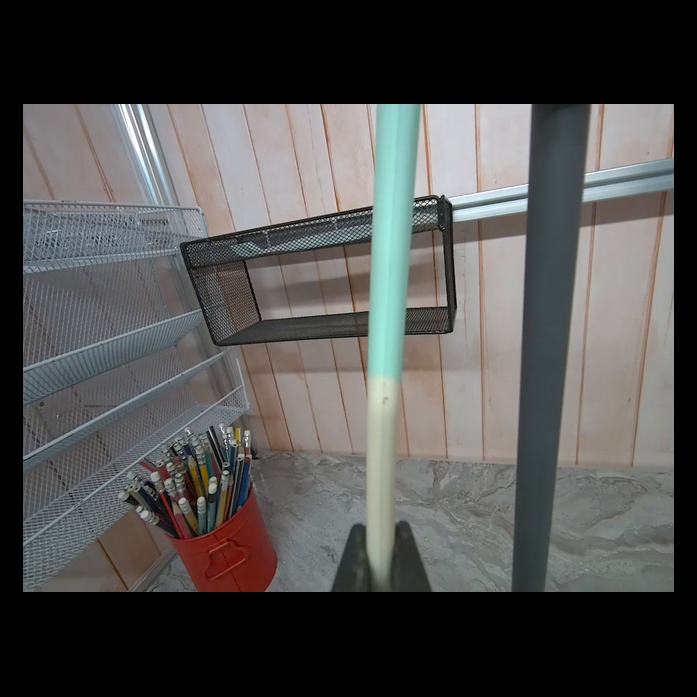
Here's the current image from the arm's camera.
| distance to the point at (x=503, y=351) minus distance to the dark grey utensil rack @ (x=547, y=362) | 0.361 m |
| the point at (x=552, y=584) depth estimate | 0.306 m |
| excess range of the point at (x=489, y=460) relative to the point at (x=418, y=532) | 0.115 m |
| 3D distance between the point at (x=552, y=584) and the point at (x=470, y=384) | 0.258 m |
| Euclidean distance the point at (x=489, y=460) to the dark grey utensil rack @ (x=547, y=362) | 0.497 m |
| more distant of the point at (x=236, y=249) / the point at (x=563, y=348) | the point at (x=236, y=249) |
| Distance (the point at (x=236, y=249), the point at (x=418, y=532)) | 0.408 m |
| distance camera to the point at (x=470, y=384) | 0.488 m |
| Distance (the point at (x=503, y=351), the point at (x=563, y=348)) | 0.400 m |
